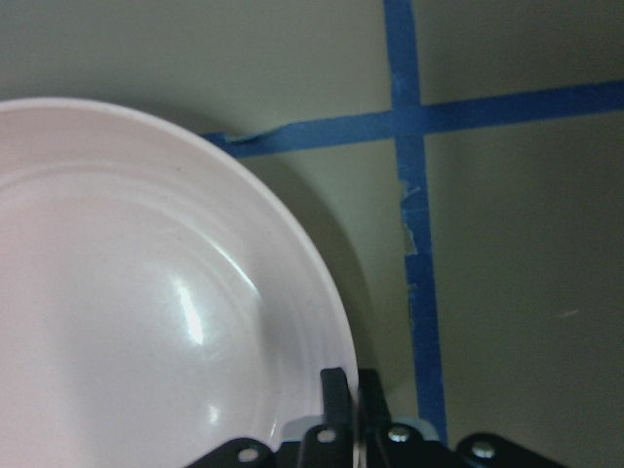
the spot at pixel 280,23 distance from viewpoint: 159mm
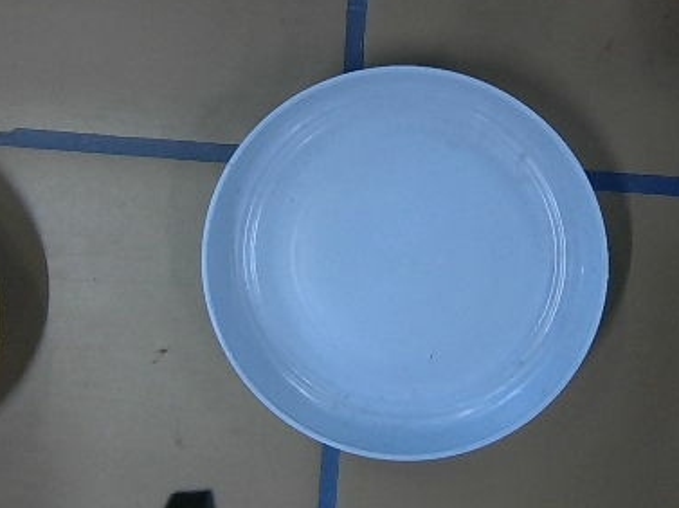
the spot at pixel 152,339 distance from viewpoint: 467mm
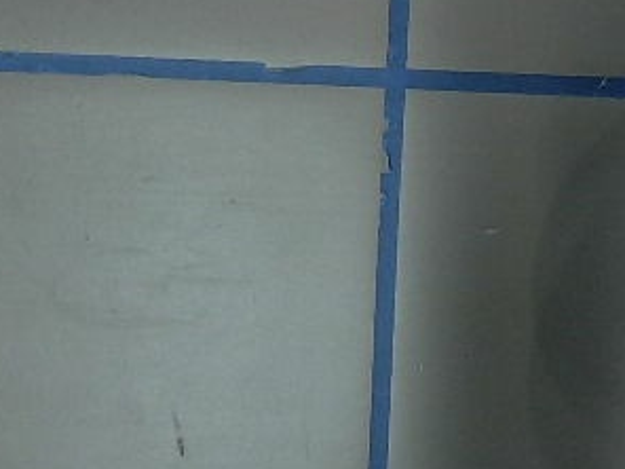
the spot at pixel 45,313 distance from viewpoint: 518mm
